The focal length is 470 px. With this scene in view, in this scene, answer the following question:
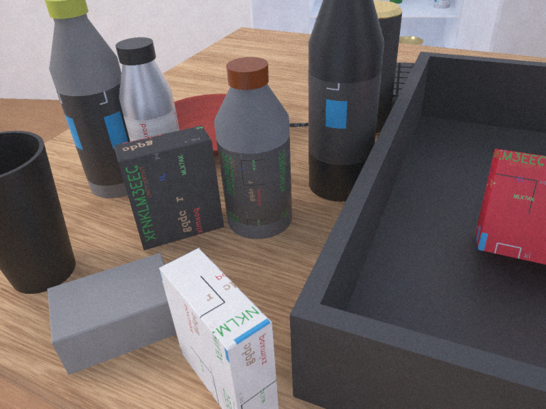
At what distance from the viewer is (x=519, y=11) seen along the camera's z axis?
7.366 ft

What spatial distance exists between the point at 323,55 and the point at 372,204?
4.75 inches

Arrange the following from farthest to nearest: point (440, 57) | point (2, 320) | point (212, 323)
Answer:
point (440, 57) > point (2, 320) > point (212, 323)

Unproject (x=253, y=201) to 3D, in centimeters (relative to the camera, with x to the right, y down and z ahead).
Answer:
(-1.5, -0.2, 37.3)

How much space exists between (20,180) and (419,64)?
0.395m

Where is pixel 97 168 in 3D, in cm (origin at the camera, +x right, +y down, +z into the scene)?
(-16.3, -3.3, 43.5)

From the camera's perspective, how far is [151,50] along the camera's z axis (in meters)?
0.378

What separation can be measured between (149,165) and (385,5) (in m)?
0.291

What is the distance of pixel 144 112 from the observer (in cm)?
39.3

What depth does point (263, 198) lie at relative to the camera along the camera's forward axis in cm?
37.2

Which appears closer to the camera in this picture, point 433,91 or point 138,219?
point 138,219

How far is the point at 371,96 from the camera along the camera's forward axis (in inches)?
14.91

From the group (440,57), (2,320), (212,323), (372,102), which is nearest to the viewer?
(212,323)

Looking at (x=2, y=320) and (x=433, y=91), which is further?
(x=433, y=91)

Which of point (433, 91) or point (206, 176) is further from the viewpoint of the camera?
point (433, 91)

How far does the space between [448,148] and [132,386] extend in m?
0.380

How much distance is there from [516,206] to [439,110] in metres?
0.256

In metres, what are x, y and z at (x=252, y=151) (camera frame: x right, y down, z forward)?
(-0.015, -0.039, 0.346)

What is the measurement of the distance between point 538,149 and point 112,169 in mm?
428

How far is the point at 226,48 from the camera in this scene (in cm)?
79.5

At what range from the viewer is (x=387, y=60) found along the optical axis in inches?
18.71

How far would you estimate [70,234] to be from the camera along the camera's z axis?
0.414m

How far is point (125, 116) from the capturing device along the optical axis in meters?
0.404
